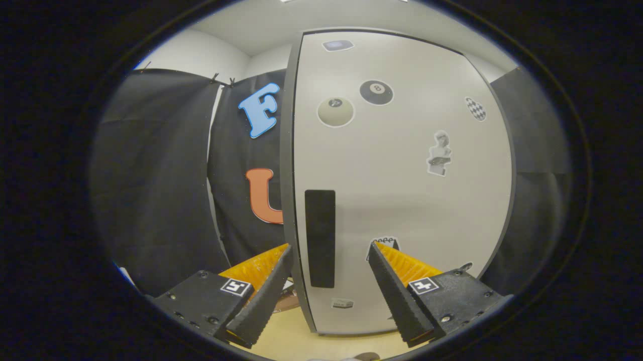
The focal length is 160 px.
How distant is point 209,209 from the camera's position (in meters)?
0.79

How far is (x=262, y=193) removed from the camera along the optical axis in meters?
0.84

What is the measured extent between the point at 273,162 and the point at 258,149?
13.3cm

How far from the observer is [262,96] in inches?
32.92

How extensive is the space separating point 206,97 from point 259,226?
3.377 ft

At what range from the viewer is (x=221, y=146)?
33.37 inches

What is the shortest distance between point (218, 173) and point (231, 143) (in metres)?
0.23

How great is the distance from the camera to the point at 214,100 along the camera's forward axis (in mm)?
752

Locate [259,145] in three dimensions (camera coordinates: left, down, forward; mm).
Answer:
(381, -240, 848)

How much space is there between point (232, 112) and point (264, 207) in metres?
0.75

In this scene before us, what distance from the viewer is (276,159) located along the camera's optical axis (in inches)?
33.14

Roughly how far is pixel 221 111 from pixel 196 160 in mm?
450

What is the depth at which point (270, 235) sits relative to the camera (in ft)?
2.73

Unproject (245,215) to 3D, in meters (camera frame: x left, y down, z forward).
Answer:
(0.471, 0.223, 0.848)

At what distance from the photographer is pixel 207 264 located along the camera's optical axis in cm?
66.1

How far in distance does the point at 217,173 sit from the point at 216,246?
547mm

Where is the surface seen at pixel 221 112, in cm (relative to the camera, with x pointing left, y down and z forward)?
(73.1, -56.3, 84.1)

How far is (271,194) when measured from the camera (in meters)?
0.84
